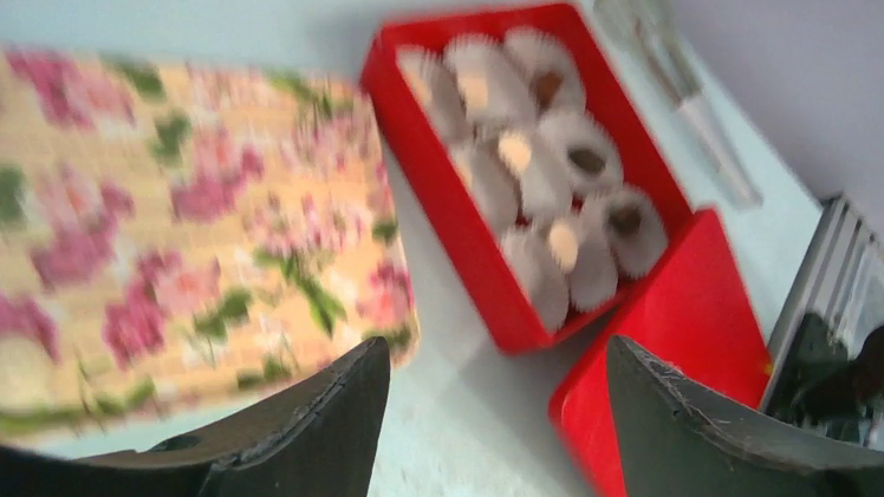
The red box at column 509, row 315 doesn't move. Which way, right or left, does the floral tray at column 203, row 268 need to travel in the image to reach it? right
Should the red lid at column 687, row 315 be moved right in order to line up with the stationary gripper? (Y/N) N
